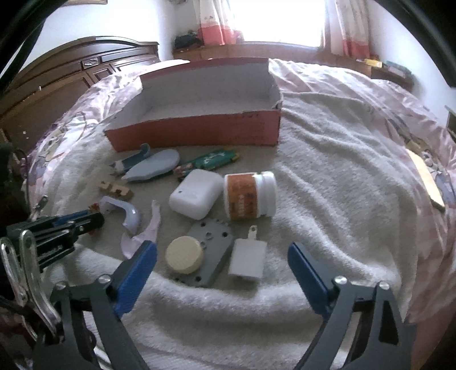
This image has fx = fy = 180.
I need the actual distance from the white case @ (193, 198) to the small white block @ (249, 252), not the on-screen one. [cm] Leave out the unit.
7.0

Sanity check: how long is the orange label @ (242, 202) really, in cm? Leave out the unit.
3.8

I'd like to know the width of the small white block @ (249, 252). [cm] Leave out the unit.
2.4

The orange label @ (242, 202) is how far from the camera, in cm? Leave out the unit.
13.7

Does a 1 cm opening suffice to grasp the orange label @ (242, 202) across its width?
no

Looking at this photo, is the small white block @ (249, 252) or the white case @ (193, 198) farther from where the picture was taken?
white case

